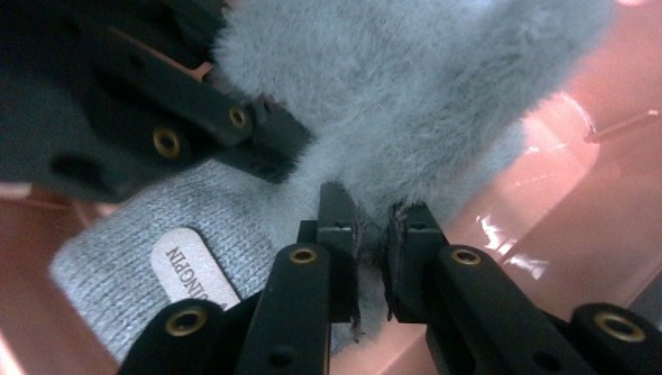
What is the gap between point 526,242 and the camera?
0.159 metres

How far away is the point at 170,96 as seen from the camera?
6.7 cm

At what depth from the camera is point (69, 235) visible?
16.6 centimetres

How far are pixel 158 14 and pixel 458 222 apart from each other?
148 mm

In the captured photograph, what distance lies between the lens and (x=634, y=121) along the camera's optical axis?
0.501 ft

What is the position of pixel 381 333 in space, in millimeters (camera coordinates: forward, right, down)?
(147, 23, 63)

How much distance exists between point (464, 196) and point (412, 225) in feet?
0.318

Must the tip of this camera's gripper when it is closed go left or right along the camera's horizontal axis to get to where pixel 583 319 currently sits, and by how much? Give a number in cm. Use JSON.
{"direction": "right", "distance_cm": 3.1}

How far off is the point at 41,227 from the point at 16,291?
3.6 centimetres

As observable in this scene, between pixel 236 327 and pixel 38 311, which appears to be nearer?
pixel 236 327

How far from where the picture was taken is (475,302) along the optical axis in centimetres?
5.6

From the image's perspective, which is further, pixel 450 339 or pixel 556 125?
pixel 556 125

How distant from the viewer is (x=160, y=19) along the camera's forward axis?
0.341 ft

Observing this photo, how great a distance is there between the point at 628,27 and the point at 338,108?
13.2 cm

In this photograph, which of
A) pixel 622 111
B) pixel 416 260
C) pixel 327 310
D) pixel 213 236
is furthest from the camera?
pixel 622 111

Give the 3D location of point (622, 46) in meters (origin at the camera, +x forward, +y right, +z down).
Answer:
(0.145, 0.126, -0.061)

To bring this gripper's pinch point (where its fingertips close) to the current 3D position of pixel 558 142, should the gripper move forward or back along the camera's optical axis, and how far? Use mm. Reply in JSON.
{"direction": "forward", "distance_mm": 62}

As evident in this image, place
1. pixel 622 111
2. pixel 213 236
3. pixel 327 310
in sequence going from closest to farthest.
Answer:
pixel 327 310
pixel 213 236
pixel 622 111

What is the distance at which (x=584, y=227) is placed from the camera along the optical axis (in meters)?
0.138

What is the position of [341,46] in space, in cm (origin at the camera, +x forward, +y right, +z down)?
(10.2, 0.3, -4.3)

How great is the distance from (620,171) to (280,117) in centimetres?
14.9

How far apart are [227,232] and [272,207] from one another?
2.0cm

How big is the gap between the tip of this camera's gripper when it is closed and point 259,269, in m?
0.040

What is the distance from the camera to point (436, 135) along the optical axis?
0.299 feet

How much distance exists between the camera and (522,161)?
6.76 inches

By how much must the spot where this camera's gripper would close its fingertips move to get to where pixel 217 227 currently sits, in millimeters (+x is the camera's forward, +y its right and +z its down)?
(15, -51, 6)

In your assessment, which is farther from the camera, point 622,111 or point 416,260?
point 622,111
